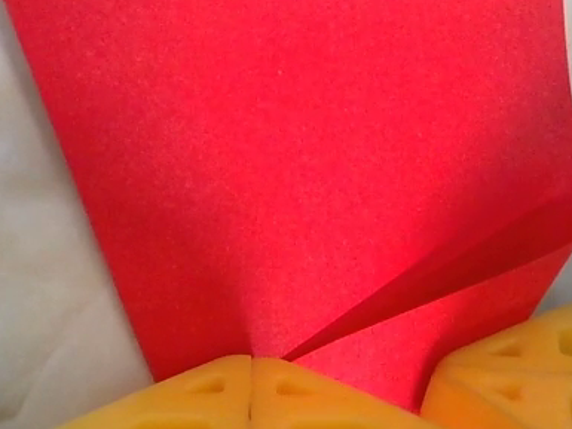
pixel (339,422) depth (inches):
2.9
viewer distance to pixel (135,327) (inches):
3.3
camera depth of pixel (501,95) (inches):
4.3
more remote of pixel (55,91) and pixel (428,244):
pixel (428,244)
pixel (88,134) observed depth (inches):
2.8
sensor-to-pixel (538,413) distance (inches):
3.4
